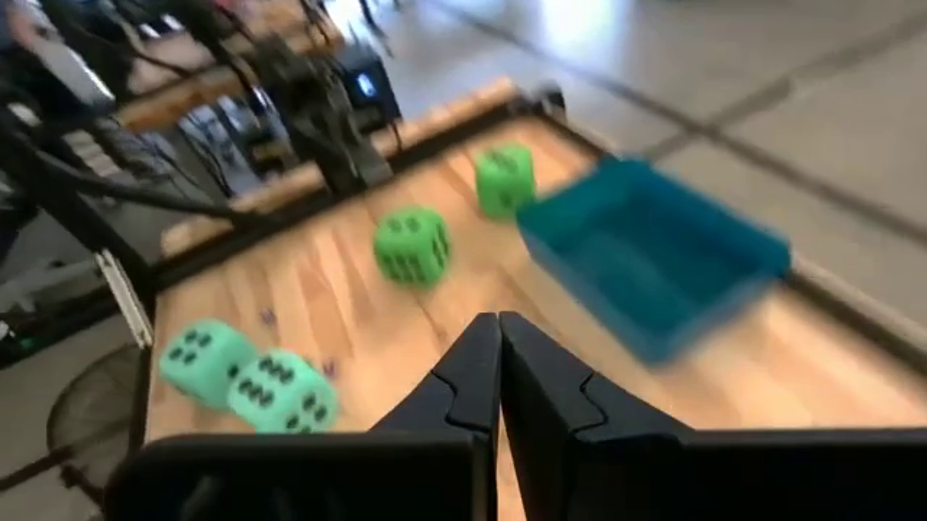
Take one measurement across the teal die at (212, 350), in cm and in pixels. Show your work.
True size ≈ 8.8 cm
Endpoints: (185, 394), (228, 326)
Size in pixels = √((228 - 185)² + (394 - 326)²) = 80 px
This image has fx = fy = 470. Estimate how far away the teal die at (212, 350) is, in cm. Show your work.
Distance from the camera = focal length × true size / size in pixels = 470 × 8.8 / 80 = 51.7 cm
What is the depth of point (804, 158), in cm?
183.1
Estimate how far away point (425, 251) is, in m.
0.599
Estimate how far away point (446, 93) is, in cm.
297.9
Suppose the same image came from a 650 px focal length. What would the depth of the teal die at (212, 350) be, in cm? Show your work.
Distance from the camera = focal length × true size / size in pixels = 650 × 8.8 / 80 = 71.5 cm
